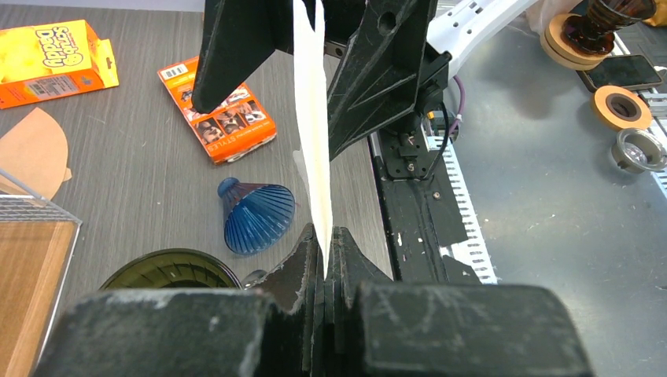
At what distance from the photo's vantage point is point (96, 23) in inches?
21.96

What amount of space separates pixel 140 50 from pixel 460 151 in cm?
53.6

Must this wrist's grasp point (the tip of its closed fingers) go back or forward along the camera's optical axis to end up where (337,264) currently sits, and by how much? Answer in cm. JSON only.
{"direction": "back", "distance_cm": 5.4}

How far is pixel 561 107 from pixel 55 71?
799 mm

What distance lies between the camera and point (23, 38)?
47.0 centimetres

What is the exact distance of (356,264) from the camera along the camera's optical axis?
9.4 cm

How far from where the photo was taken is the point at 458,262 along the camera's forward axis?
446mm

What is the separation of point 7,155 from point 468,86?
0.692 meters

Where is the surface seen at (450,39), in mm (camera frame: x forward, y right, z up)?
(401, 139, 178)

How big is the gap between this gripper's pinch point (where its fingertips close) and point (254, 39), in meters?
0.148

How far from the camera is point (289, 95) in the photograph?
54.2 cm

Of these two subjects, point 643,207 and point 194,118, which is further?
point 643,207

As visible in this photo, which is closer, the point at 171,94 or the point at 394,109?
the point at 394,109

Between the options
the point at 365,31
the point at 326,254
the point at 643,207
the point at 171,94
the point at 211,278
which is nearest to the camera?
the point at 326,254

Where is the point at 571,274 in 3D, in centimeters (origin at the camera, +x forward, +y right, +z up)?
(46.1, 32.6, -11.7)

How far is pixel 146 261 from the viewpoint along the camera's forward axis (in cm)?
23.8

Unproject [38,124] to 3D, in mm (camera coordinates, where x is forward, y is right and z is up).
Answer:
(459, -403, 89)

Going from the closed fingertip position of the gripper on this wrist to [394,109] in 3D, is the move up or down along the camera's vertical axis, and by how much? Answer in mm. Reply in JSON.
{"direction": "up", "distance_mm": 66}

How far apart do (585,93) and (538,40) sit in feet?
0.481

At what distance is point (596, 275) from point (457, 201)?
0.699 feet

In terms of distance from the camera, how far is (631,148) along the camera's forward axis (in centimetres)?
56.0

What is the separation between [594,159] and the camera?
558mm

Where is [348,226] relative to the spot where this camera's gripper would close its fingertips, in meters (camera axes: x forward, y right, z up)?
(0.304, 0.022, -0.031)

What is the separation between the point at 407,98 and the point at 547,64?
612mm

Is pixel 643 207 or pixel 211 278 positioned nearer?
pixel 211 278

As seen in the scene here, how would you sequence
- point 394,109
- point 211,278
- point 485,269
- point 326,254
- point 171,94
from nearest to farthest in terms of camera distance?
point 326,254, point 394,109, point 211,278, point 485,269, point 171,94

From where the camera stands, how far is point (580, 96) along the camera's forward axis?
2.039 feet
